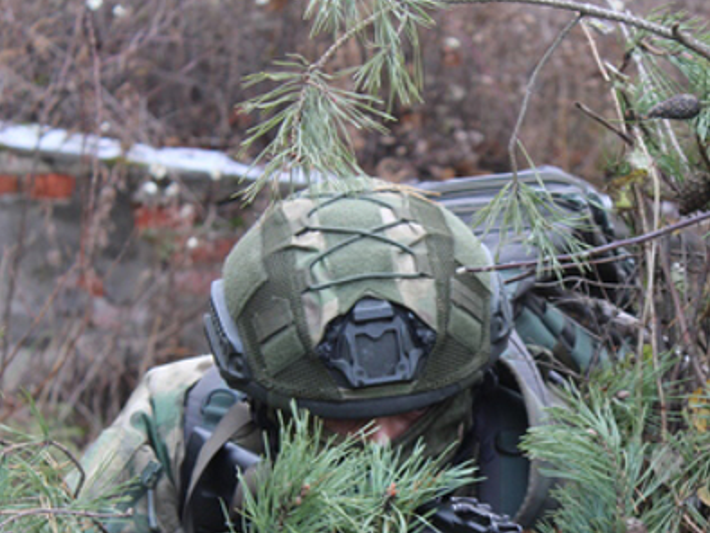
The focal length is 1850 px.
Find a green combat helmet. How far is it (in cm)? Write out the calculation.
Location: (357, 307)
Endpoints: (206, 317), (505, 296)
Size in the image = √((505 − 206)² + (317 − 296)²) = 300 px
Actual size ≈ 25.7 cm
Depth = focal length × actual size / size in the image = 1850 × 25.7 / 300 = 158.5 cm
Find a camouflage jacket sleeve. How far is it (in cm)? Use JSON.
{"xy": [152, 497], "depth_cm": 182.2}
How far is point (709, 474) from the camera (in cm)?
143.3
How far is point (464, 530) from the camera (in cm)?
133.2
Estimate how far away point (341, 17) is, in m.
1.371
